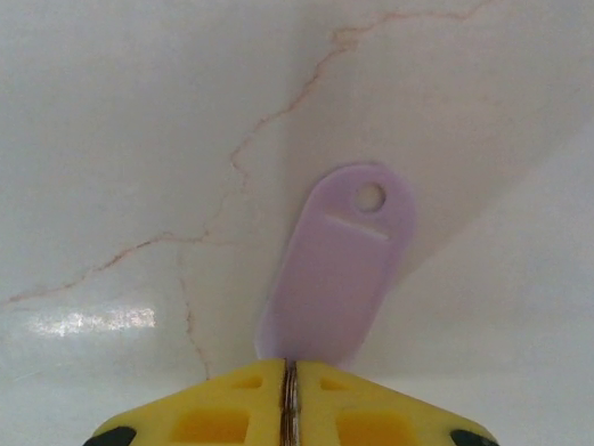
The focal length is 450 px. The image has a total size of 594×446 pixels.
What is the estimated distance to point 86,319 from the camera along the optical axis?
0.092 meters

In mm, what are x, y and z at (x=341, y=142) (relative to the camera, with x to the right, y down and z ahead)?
(8, -15, 84)

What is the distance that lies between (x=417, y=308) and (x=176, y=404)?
0.053m

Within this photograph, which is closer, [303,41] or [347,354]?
[303,41]

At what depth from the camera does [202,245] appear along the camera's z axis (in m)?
0.088

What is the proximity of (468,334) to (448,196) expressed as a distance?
0.106ft

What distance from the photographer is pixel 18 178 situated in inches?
3.23

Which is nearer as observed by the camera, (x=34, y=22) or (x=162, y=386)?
(x=34, y=22)

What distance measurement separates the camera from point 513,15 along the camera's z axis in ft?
0.259

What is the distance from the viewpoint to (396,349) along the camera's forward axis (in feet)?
0.324

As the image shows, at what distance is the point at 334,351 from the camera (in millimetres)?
98

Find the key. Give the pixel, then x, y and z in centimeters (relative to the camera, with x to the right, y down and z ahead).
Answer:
(341, 267), at (0.9, 0.9, 9.0)

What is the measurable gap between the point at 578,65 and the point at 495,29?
0.69 inches

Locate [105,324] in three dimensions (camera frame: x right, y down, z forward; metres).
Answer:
(-0.040, 0.021, 0.092)

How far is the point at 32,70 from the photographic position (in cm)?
7.6

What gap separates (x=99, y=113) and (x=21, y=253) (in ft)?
0.107

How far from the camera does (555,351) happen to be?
102 mm
